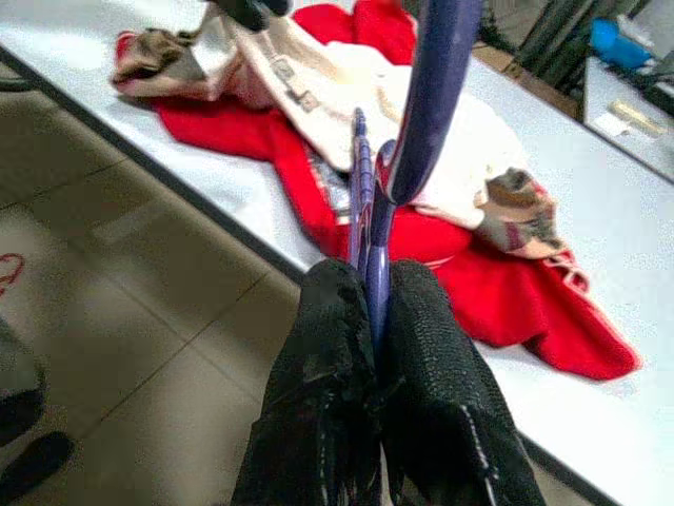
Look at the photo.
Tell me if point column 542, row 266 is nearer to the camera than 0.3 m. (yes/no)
No.

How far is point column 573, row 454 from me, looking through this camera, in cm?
Around 26.6 cm.

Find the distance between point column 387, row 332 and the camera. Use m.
Around 0.074 m.

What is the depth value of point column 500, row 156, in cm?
Around 41.3 cm.

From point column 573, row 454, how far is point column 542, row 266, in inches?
Around 6.1 in.

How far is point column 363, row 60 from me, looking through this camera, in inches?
Around 18.4 in.

